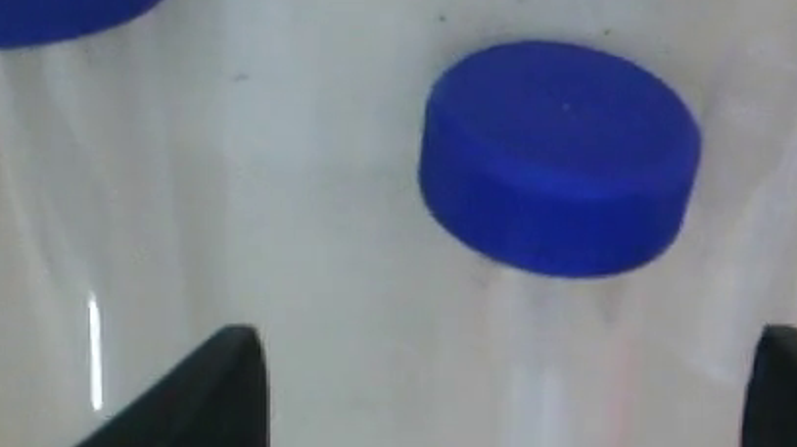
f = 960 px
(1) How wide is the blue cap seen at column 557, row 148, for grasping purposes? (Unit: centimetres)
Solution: Just about 3.3 cm.
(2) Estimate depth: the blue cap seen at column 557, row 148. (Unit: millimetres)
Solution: About 112 mm.
